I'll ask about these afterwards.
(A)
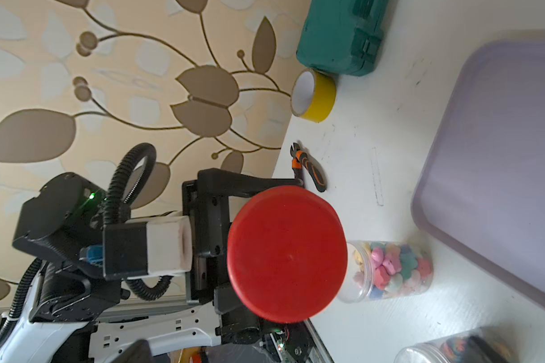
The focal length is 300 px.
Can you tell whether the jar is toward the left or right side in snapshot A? Right
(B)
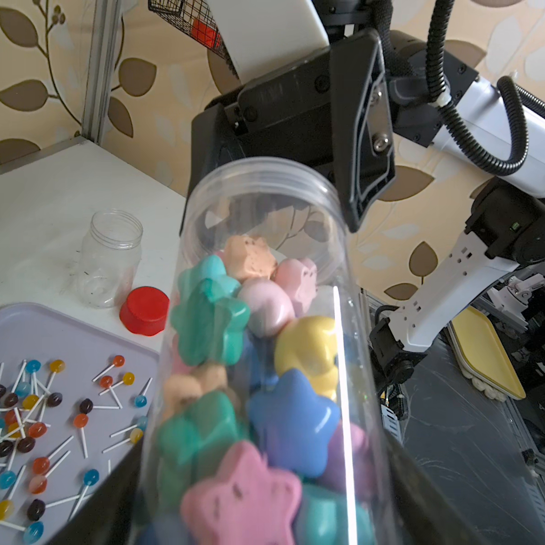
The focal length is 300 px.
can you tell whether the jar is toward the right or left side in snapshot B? Left
